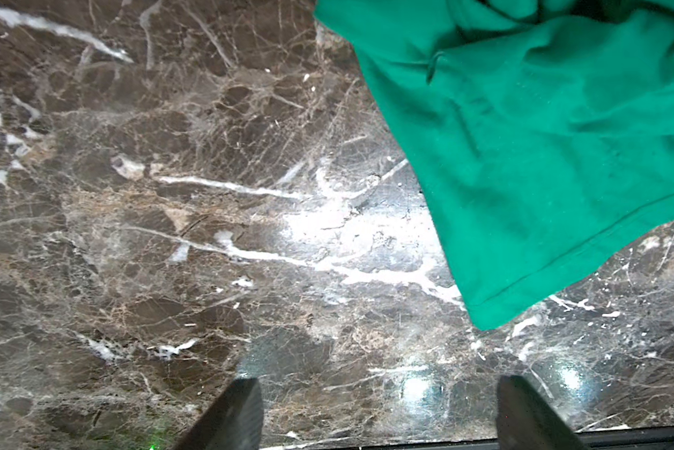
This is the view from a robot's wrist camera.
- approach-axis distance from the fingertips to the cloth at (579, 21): 10.4 cm.
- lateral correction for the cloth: Right.
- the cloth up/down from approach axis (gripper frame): Up 7.9 cm.
